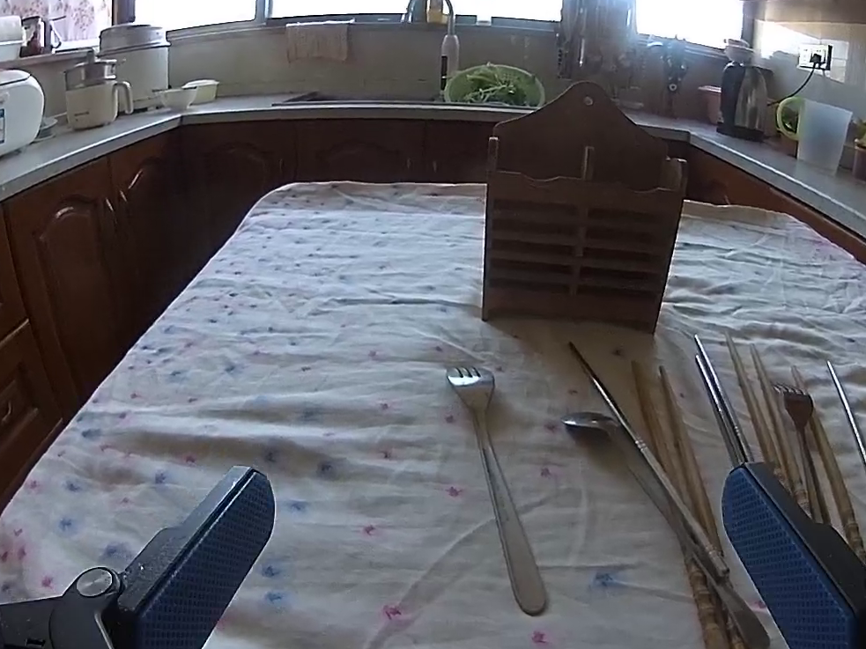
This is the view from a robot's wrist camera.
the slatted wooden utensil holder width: 6 inches
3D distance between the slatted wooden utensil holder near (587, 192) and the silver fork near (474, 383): 6 inches
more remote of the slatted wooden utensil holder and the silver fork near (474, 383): the slatted wooden utensil holder
